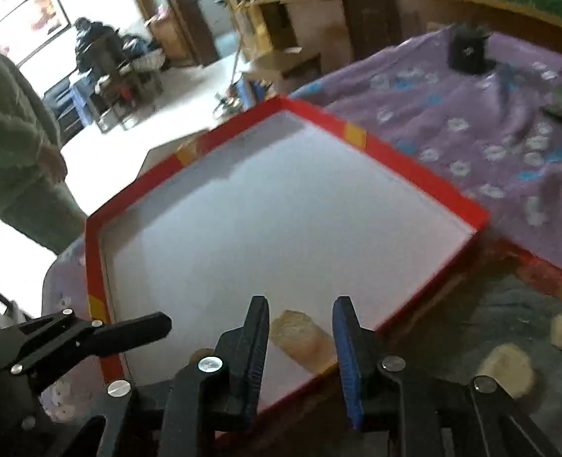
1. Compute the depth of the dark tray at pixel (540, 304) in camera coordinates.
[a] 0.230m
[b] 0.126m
[b]
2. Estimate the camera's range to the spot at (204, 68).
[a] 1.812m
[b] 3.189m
[b]
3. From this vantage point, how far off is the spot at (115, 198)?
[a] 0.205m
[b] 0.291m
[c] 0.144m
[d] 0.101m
[b]
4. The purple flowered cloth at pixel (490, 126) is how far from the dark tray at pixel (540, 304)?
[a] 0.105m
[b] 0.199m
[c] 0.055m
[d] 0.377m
[b]
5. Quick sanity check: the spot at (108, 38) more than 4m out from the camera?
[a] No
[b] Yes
[a]
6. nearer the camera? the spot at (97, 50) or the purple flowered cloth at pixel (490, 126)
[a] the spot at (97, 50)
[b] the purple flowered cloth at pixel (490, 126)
[b]
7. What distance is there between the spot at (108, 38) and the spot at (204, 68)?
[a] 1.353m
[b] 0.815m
[a]
